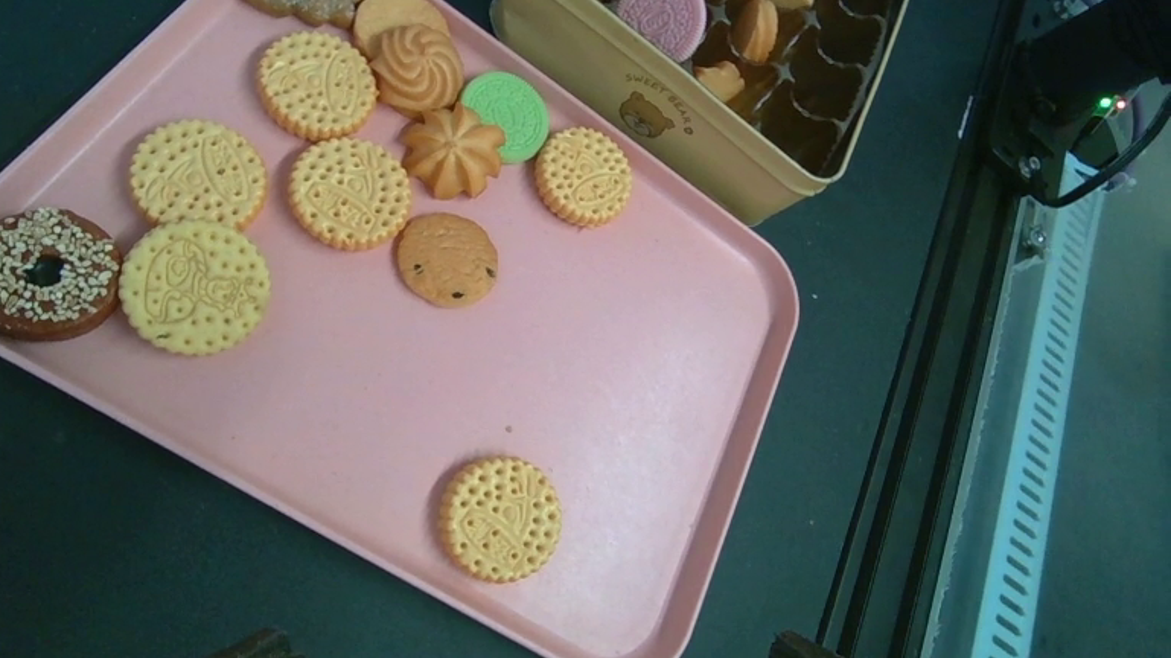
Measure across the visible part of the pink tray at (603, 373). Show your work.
Real size ≈ 30.9 cm
Opposite edges: (85, 96), (747, 463)
Size in pixels = √((747 - 85)² + (463 - 96)²) = 757 px
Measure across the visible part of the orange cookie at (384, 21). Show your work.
Real size ≈ 3.9 cm
Opposite edges: (354, 30), (434, 7)
Size in pixels = √((434 - 354)² + (30 - 7)²) = 83 px
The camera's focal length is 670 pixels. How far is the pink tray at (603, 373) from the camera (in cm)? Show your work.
Depth = focal length · real size / size in pixels = 670 · 30.9 / 757 = 27.3 cm
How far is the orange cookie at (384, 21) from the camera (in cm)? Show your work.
Depth = focal length · real size / size in pixels = 670 · 3.9 / 83 = 31.5 cm
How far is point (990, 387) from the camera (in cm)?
39.1
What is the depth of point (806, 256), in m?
0.367
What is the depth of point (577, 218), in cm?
30.3
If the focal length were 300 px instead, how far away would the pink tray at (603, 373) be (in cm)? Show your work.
Depth = focal length · real size / size in pixels = 300 · 30.9 / 757 = 12.2 cm
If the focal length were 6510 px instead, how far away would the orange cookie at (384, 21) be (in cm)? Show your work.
Depth = focal length · real size / size in pixels = 6510 · 3.9 / 83 = 305.9 cm
